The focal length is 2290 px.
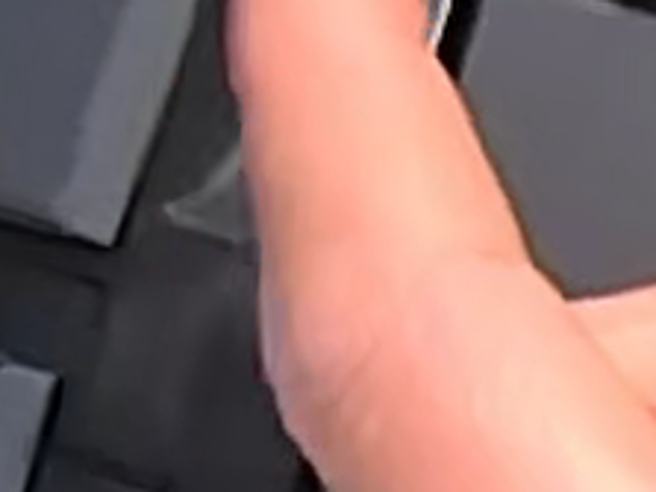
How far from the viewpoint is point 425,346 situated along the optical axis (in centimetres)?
13.9

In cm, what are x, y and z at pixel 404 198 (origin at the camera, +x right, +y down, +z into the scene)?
(0.5, -0.3, 14.5)

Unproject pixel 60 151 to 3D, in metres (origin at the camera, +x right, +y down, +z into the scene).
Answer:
(-0.029, -0.010, 0.248)

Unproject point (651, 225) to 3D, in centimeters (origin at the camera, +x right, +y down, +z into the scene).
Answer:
(3.4, -0.2, 24.3)

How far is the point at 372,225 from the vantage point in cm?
14.4

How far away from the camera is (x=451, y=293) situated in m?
0.141

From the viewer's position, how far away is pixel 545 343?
0.140m

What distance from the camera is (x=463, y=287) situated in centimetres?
14.1

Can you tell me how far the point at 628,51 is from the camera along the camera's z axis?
0.247 meters

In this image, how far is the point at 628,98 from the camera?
0.808ft

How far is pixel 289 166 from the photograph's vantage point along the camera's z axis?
5.90 inches

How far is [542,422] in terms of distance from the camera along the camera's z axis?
0.449 ft
